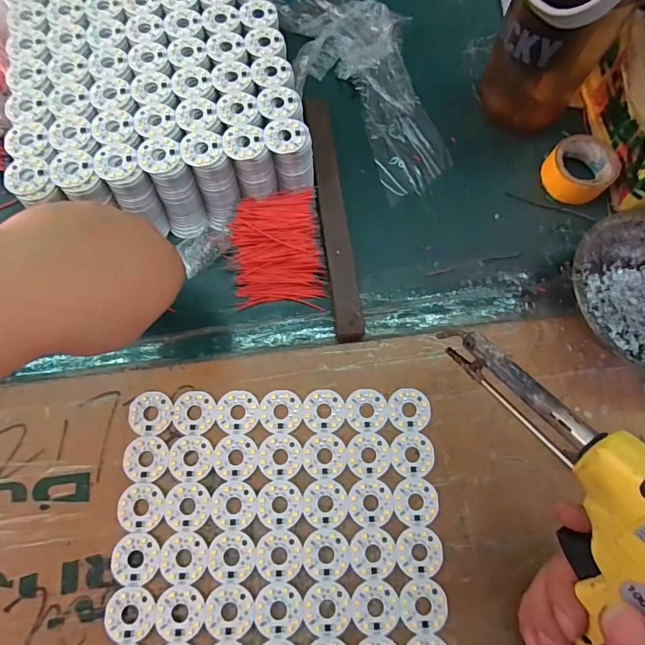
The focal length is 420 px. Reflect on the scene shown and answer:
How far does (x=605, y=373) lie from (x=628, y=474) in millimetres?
161

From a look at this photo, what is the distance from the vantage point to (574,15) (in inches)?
10.39

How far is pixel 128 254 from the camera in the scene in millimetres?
205

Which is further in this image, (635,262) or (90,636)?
(635,262)

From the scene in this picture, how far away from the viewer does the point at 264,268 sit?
0.329 m

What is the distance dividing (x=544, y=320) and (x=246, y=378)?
0.237m

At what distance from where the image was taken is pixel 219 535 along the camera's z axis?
0.278m

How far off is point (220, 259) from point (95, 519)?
20.4cm

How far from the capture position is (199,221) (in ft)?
1.136

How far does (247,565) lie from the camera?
10.76 inches

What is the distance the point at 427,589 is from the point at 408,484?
0.210 ft

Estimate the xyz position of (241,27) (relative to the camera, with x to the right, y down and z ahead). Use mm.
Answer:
(-66, -241, 344)

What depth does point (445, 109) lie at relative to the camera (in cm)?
39.0

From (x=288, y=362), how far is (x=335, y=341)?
0.132ft

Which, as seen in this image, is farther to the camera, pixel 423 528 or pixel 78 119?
pixel 78 119

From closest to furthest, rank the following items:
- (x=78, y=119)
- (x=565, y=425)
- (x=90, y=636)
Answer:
1. (x=565, y=425)
2. (x=90, y=636)
3. (x=78, y=119)

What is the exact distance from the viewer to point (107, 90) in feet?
1.057

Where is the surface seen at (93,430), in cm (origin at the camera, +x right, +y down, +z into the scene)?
(-16.2, 7.6, 29.8)

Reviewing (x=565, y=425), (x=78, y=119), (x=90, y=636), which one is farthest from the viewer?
(x=78, y=119)

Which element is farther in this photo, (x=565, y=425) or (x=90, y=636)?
(x=90, y=636)

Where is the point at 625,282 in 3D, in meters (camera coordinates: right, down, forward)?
(0.242, -0.032, 0.337)

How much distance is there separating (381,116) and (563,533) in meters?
0.348

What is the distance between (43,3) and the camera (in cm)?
34.8
